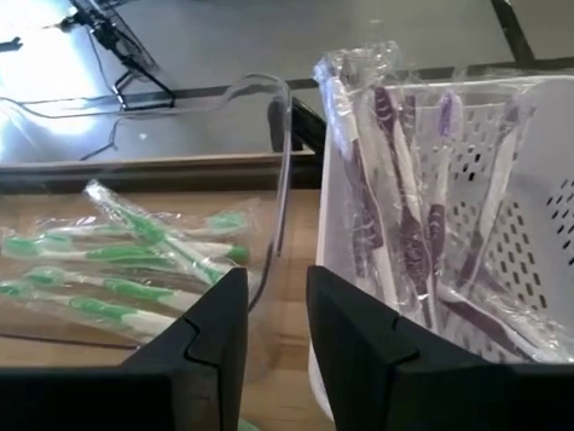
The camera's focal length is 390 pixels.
**Question:** Find: distance between gripper tips and the green toothbrush at (46,275). Roughly is fine.
**Answer:** 25 cm

**Question:** fingertips to the white perforated basket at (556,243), forward component along the gripper's axis only? Roughly is fine.
**Answer:** 12 cm

**Question:** Figure out whether the white perforated basket lies left or right of the hand.
**Answer:** right

